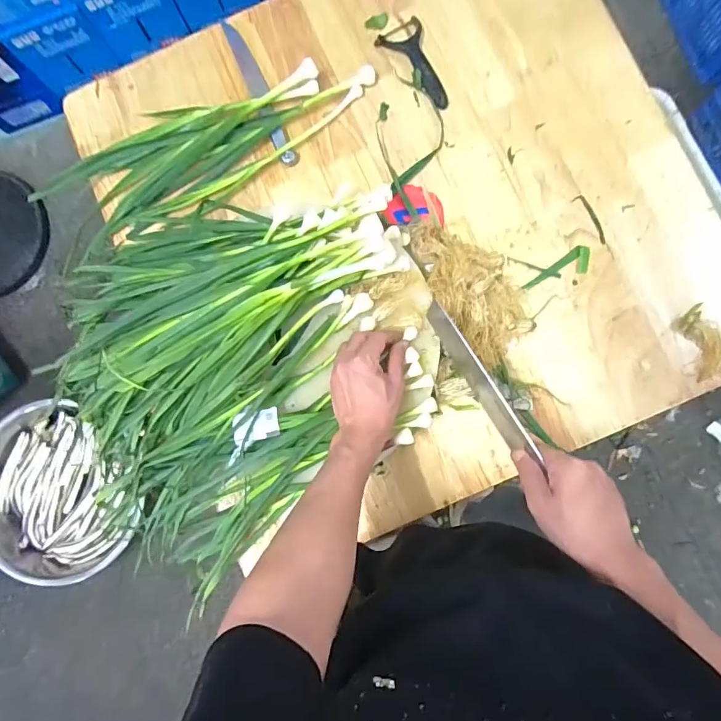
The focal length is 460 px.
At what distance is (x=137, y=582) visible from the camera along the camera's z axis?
131.1 centimetres

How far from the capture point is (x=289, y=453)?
559mm

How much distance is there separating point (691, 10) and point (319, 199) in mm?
1503

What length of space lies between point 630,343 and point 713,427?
3.170 feet

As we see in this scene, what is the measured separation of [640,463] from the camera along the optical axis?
1298 mm

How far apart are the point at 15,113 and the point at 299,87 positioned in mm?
1271

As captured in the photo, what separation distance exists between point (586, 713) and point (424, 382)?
350mm

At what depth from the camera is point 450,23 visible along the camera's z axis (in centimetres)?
66.5

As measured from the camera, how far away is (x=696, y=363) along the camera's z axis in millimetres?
600

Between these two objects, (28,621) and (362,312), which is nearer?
(362,312)

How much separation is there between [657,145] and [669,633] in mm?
599

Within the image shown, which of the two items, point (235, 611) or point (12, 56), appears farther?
point (12, 56)

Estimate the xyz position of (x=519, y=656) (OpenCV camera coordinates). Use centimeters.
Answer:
(11.2, 21.0, 32.5)

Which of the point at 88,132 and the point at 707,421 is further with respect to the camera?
the point at 707,421

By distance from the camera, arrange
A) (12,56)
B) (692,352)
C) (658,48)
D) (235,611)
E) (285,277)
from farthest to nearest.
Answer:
(658,48) > (12,56) > (692,352) > (285,277) > (235,611)

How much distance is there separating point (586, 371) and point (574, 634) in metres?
0.367

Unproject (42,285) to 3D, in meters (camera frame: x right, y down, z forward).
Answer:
(-1.015, -0.239, 1.466)

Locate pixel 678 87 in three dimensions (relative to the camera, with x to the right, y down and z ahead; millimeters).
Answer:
(947, -812, 1365)

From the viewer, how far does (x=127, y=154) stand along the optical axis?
0.663m

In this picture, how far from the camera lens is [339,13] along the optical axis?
0.671 meters

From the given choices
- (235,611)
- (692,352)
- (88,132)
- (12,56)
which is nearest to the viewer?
(235,611)

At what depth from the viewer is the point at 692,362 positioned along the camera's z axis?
602mm

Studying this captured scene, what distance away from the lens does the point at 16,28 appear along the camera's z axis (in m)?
1.153
